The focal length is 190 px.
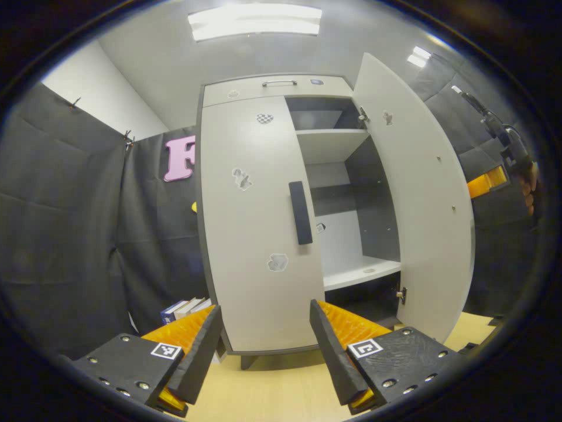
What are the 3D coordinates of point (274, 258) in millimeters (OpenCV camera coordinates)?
(-14, 121, 409)

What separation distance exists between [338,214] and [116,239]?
1.239 m

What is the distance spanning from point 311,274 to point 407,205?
32.3 cm

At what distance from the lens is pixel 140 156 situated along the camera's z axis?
100.0cm

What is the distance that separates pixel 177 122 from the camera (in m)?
2.464

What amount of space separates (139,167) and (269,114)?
105.6cm

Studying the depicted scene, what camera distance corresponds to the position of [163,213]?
931 mm

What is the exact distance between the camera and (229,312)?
0.385 metres

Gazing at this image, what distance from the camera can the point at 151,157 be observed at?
1013mm

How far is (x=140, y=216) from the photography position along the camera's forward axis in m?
0.886

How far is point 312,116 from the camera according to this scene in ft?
2.218

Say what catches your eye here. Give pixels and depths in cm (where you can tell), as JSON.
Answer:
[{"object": "shoe cabinet", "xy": [276, 88], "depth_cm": 50.8}, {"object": "worktop", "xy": [270, 392]}]

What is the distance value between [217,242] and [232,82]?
621 millimetres

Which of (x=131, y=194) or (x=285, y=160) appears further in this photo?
(x=131, y=194)

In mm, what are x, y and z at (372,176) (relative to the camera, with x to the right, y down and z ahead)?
(321, -135, 592)

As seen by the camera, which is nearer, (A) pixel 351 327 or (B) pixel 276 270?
(A) pixel 351 327

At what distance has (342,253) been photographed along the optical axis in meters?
0.729

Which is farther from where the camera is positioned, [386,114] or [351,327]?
[386,114]
